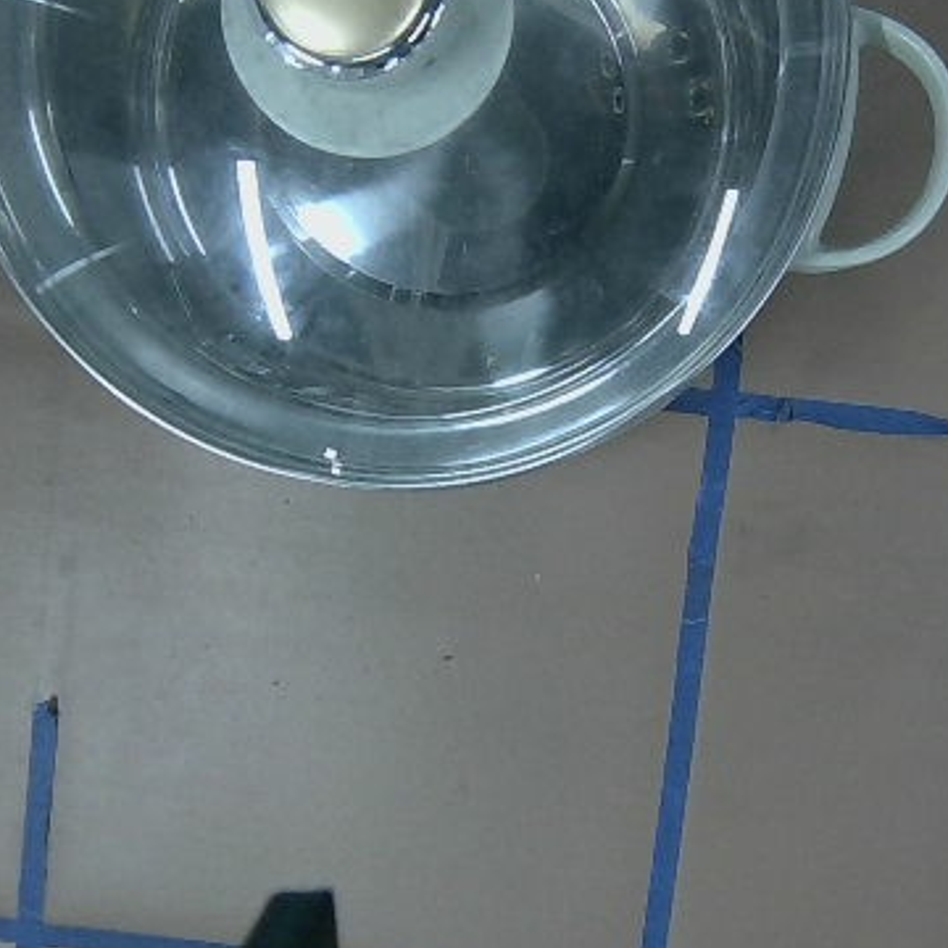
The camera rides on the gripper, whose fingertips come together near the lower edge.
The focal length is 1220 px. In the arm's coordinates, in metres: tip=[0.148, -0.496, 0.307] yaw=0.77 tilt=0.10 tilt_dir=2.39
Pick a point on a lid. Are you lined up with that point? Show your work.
Lid: pixel (304, 198)
Where the gripper would land: (650, 611)
Gap right in the image: about -0.115 m
Gap up in the image: about 0.149 m
Image right, in the arm's axes = (cos(yaw), sin(yaw)) = (cos(0.77), sin(0.77)) = (0.718, 0.696)
Image up, in the arm's axes = (-sin(yaw), cos(yaw)) = (-0.696, 0.718)
Move = gap right * image right + gap up * image up = -0.115 * (0.718, 0.696) + 0.149 * (-0.696, 0.718) = (-0.186, 0.027) m
New position = tip + move = (0.148, -0.496) + (-0.186, 0.027) = (-0.038, -0.469) m
Distance to move = sqrt((-0.186)^2 + 0.027^2) = 0.188 m
Lined up (within 0.02 m)? 0.188 >= 0.02, so no
